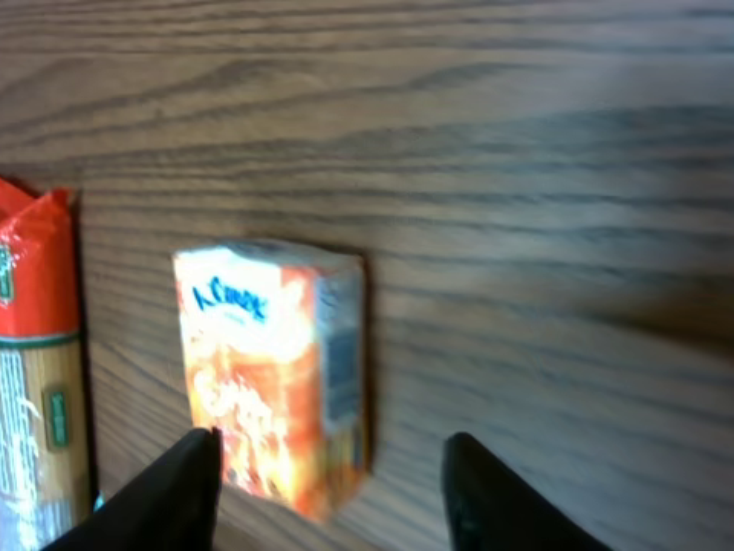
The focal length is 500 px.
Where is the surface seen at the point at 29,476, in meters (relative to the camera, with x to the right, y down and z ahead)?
(-0.157, 0.094, 0.219)

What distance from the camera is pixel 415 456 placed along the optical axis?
0.487 ft

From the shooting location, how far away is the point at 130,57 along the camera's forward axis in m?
0.179

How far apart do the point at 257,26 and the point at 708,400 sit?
153 millimetres

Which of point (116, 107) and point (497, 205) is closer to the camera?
point (497, 205)

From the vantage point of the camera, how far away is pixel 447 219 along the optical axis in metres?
0.131

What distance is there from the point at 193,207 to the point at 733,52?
0.155m

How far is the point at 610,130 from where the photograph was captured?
0.110 meters

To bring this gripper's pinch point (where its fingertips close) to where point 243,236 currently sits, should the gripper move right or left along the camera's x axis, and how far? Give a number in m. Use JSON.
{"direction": "left", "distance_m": 0.035}

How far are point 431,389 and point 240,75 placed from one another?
4.47 inches

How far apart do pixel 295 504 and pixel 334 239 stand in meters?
0.076

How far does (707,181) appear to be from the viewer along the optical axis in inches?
4.08

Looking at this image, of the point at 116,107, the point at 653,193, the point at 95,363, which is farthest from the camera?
the point at 95,363

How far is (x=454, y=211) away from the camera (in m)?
0.130

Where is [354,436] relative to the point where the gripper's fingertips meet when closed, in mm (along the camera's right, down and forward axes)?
(3, 13, 53)

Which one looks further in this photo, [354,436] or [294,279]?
[354,436]

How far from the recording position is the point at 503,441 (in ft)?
0.440

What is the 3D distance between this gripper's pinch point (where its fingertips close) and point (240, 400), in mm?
53

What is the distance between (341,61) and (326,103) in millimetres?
12

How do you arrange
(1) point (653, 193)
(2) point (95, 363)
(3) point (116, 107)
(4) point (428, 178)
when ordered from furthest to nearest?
(2) point (95, 363)
(3) point (116, 107)
(4) point (428, 178)
(1) point (653, 193)

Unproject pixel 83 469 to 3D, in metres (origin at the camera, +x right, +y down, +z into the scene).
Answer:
(-0.139, 0.095, 0.233)

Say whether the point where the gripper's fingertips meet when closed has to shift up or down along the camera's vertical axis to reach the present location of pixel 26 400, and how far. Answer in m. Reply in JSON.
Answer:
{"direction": "down", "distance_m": 0.021}

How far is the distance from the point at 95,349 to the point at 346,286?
153 mm

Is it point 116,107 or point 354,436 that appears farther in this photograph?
point 116,107

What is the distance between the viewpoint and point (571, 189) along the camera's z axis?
11.6 centimetres

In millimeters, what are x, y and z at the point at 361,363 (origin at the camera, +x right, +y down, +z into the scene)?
(-2, 26, 146)

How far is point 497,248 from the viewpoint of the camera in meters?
0.126
